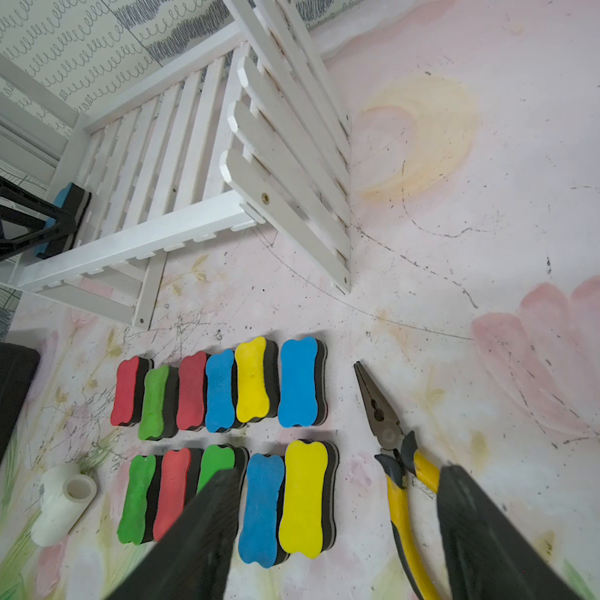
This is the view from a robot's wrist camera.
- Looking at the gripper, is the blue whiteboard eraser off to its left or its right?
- Going by the photo, left.
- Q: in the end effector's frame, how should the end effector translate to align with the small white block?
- 28.4 centimeters to the left and 24.7 centimeters down, roughly.
